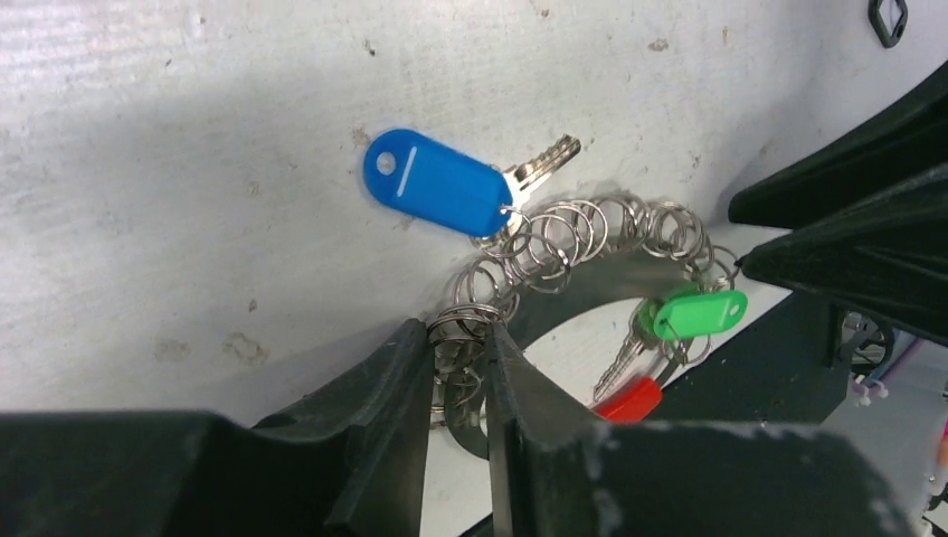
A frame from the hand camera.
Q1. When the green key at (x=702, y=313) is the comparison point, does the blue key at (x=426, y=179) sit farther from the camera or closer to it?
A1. closer

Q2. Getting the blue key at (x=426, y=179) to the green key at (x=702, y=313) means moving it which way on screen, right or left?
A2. right

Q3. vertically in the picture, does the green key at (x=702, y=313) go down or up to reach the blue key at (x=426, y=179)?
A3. up

